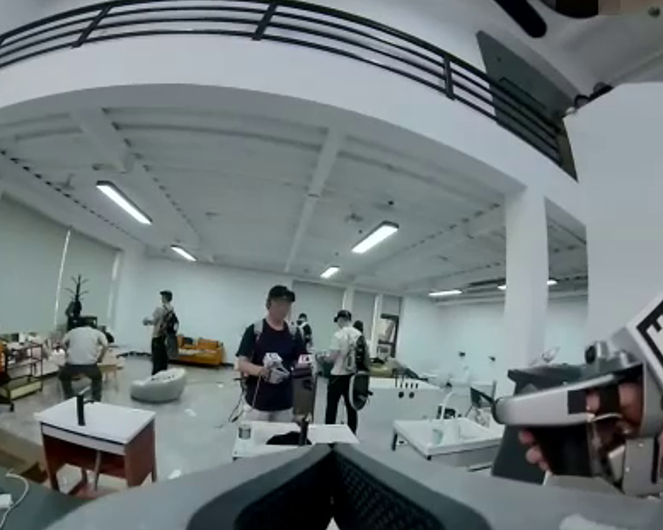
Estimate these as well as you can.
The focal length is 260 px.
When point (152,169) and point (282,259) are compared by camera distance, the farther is point (282,259).
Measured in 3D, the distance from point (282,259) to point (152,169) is 2.99 m.
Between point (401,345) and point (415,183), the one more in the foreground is point (415,183).
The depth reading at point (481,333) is 4.99 m.
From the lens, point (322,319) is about 5.24 m away.
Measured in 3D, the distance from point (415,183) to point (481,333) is 4.11 m.
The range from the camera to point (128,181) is 2.82 m.
